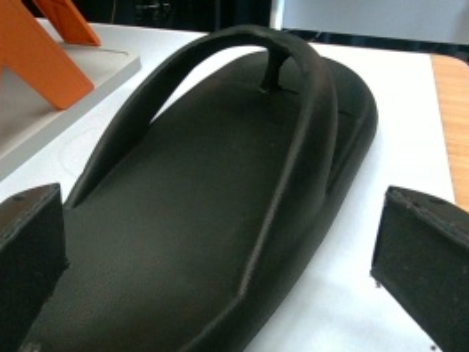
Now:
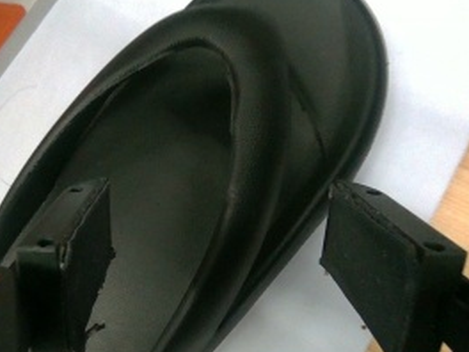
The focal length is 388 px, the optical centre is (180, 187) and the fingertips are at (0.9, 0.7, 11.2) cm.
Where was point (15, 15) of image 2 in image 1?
[88, 84]
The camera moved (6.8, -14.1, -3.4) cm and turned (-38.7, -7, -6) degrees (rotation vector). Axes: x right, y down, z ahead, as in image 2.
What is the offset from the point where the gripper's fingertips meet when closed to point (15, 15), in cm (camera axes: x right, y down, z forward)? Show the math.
Same point in image 1: (88, 84)
Lens distortion: small
Corrected for the turn = (88, 84) rotated by (38.7, 7, 6) degrees = (135, -343)
Disparity in y = -343 - 15 = -358 px
Pixels from centre = -343 - 187 = -530 px
Depth = (focal length * move down - pixels from centre * move ahead) / disparity = (388 * (-14.1) - (-530) * (-3.4)) / (-358) = (-5470.8 - 1802) / (-358) = -7272.8 / (-358) = 20.3 cm
Right of the camera = (x - centre x) * depth / focal length = (15 - 180) * 20.3 / 388 = -8.6 cm
Down from the camera = (y - centre y) * depth / focal length = (15 - 187) * 20.3 / 388 = -9.0 cm
Offset = (right, down, depth) - fingertips = (-8.6, -9.0, 20.3) - (0.9, 0.7, 11.2) = (-9.5, -9.7, 9.1) cm
Between the fingers? no
